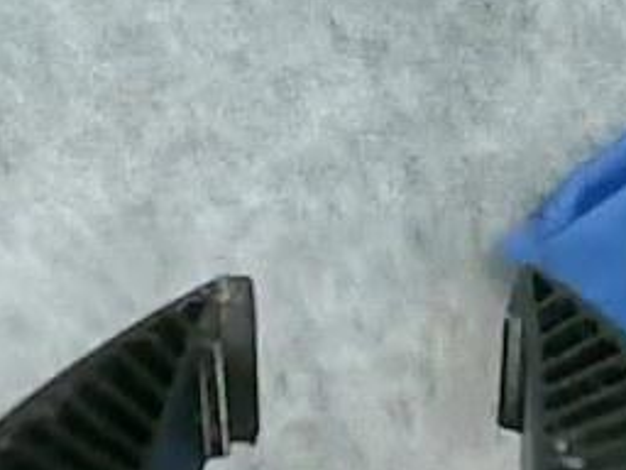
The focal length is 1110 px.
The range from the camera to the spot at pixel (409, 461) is 8.9in.
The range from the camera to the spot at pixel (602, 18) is 7.6in.
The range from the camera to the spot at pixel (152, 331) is 4.8in.
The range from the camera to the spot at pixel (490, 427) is 8.8in.
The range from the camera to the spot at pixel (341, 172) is 8.1in.
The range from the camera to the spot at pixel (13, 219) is 8.3in.
